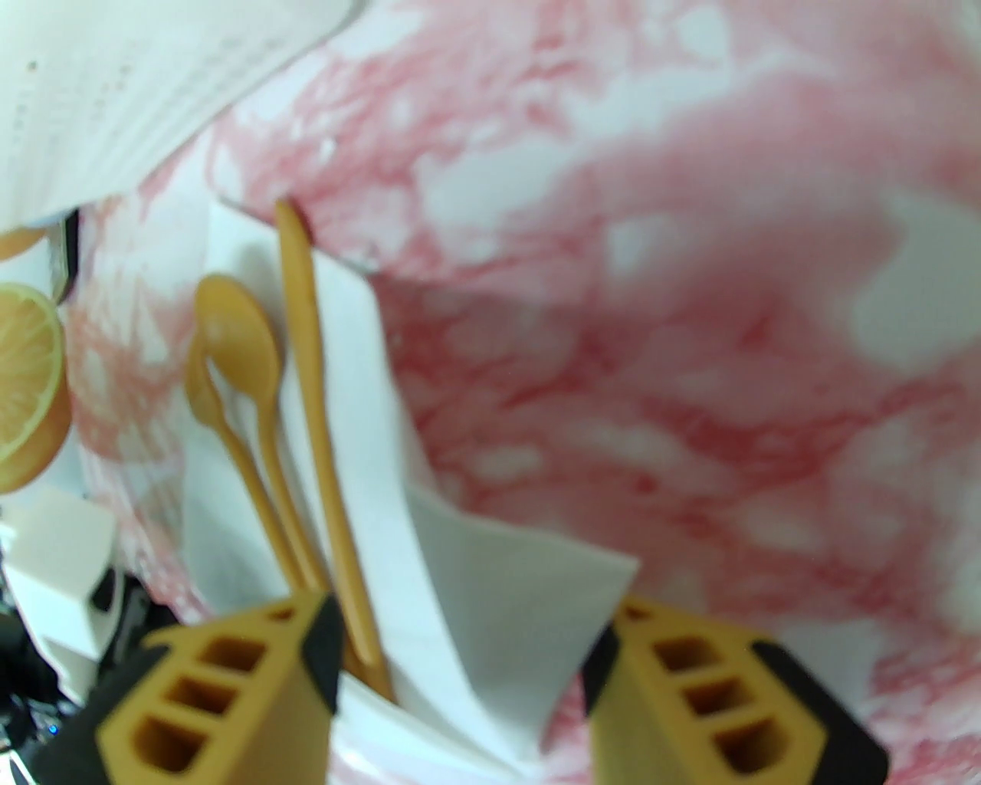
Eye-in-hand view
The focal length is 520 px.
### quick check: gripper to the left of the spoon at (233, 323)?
No

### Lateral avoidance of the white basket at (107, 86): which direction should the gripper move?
Right

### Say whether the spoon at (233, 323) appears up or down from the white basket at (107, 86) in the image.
Down

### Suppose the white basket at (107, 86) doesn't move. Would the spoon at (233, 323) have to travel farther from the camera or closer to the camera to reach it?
Closer

